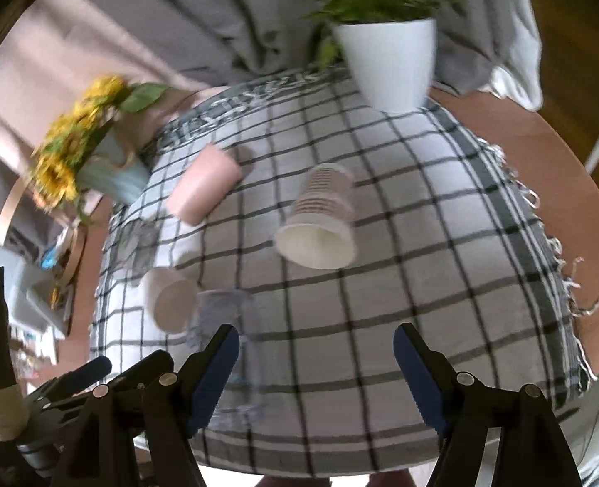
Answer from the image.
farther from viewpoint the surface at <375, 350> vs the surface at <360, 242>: the surface at <360, 242>
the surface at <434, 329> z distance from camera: 19.3 cm
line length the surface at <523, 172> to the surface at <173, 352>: 50.4 cm
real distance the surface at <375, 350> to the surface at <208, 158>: 29.9 cm
